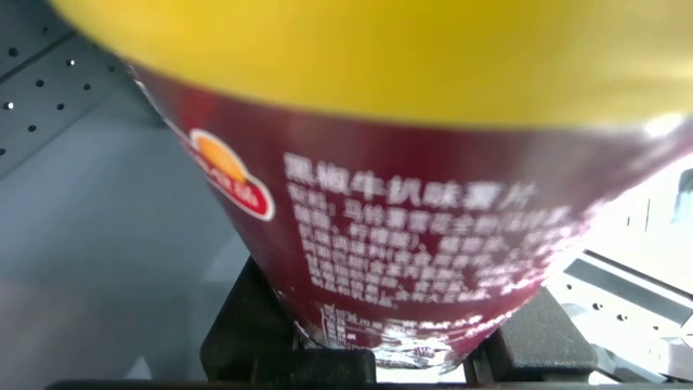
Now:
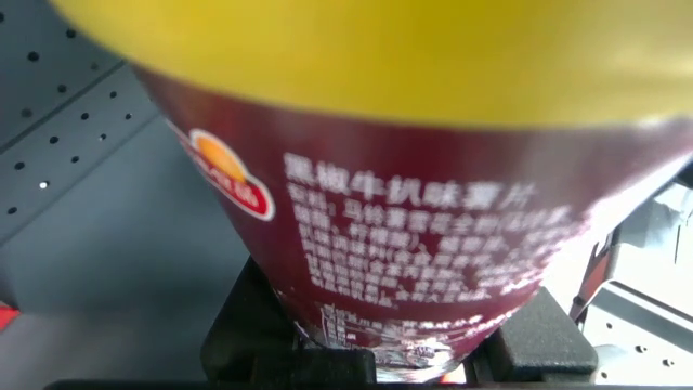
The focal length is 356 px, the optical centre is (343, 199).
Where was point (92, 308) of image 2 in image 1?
[52, 272]
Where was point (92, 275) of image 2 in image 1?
[52, 241]
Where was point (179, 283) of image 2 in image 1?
[141, 246]
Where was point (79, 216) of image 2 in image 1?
[38, 185]
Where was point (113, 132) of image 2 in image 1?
[71, 103]
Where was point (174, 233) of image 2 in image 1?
[136, 199]
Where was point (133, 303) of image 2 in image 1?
[94, 266]
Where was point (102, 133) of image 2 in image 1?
[59, 103]
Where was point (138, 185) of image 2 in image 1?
[99, 155]
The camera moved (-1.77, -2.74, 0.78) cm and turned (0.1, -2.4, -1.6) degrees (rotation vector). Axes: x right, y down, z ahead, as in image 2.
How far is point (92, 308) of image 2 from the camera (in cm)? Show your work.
Same point in image 1: (52, 272)
Lens distortion: small
Corrected for the turn = (52, 272) rotated by (-0.1, 2.4, 1.6) degrees = (74, 263)
Parallax in y = 263 − 308 = -45 px
Pixels from centre = 263 − 199 = 64 px
Depth = (focal length × move down − pixels from centre × move ahead) / parallax = (356 × (-2.74) − 64 × 0.78) / (-45) = (-975.44 − 49.92) / (-45) = -1025.36 / (-45) = 22.8 cm
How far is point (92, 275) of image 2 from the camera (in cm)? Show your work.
Same point in image 1: (52, 241)
Lens distortion: small
Corrected for the turn = (52, 241) rotated by (-0.1, 2.4, 1.6) degrees = (75, 233)
Parallax in y = 233 − 275 = -42 px
Pixels from centre = 233 − 199 = 34 px
Depth = (focal length × move down − pixels from centre × move ahead) / parallax = (356 × (-2.74) − 34 × 0.78) / (-42) = (-975.44 − 26.52) / (-42) = -1001.96 / (-42) = 23.9 cm
